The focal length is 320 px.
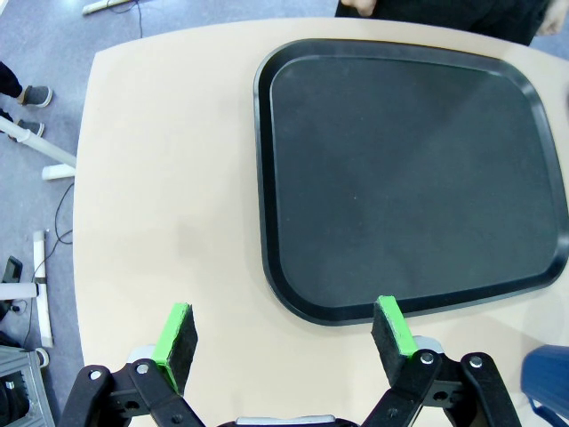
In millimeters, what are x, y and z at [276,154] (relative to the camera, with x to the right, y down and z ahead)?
(-7, -56, 278)

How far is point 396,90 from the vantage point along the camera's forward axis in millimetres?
291

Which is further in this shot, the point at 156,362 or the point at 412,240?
the point at 412,240

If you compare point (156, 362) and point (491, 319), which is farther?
point (491, 319)

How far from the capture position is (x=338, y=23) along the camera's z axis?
0.306m

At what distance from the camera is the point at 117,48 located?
300mm

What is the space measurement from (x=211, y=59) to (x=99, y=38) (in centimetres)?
151.6

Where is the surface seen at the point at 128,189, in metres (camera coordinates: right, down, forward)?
(-0.145, -0.028, 0.276)

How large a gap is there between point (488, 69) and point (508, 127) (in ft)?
0.249

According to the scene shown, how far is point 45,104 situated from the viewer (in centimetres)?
120.0

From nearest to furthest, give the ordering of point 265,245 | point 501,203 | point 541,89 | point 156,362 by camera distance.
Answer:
point 156,362, point 265,245, point 501,203, point 541,89

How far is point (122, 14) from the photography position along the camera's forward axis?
1.298m

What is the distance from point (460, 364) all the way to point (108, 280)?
282mm

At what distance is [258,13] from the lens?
1.287m

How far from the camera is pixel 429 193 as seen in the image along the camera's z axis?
0.276 metres

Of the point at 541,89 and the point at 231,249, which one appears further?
the point at 541,89

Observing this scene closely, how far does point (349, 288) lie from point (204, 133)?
0.622ft

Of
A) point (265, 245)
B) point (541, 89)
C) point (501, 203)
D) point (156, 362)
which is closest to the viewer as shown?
point (156, 362)

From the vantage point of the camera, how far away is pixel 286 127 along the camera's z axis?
282 millimetres

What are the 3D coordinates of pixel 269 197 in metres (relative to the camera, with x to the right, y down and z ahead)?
(-0.012, -0.017, 0.267)

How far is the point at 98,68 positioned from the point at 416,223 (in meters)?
0.374

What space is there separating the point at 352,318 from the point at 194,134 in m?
0.214

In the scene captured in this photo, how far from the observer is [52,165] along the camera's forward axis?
115.3 cm
